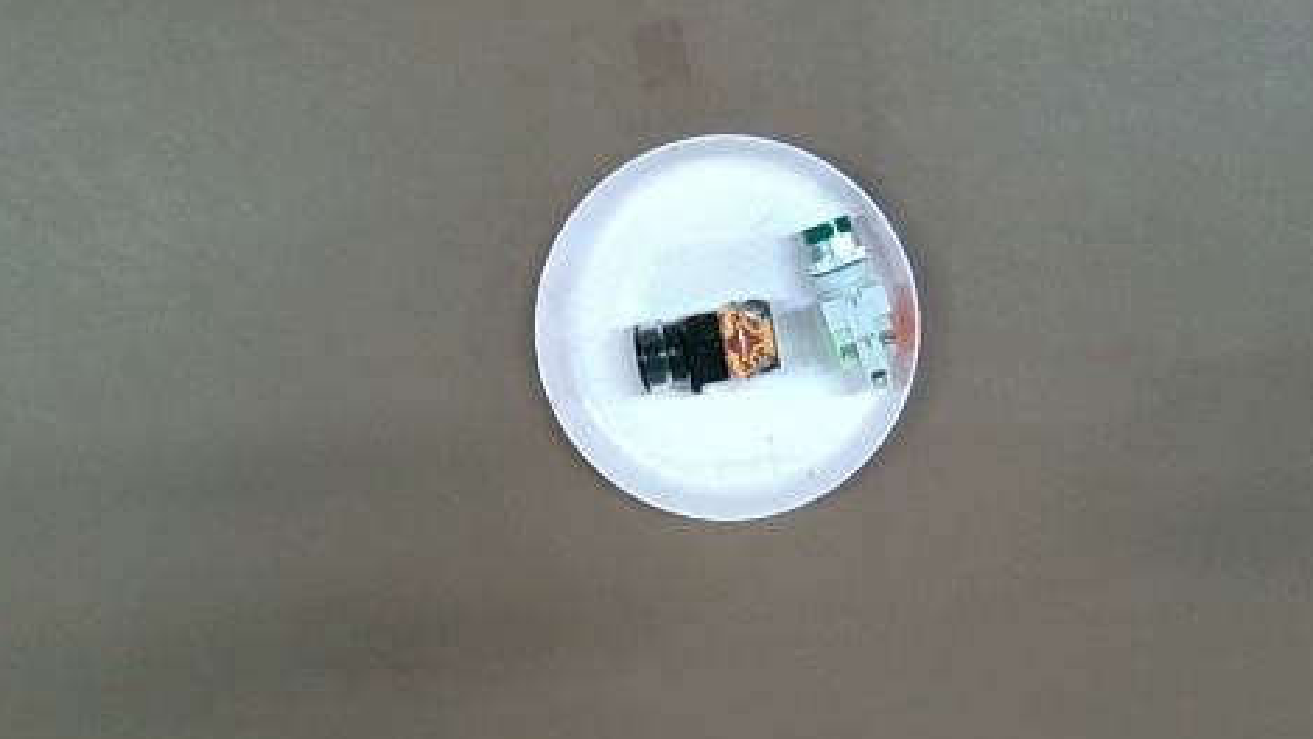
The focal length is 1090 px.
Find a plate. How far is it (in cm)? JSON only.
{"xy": [692, 228], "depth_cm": 52.9}
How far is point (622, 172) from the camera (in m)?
0.517
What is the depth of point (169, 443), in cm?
56.0
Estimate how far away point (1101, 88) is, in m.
0.512
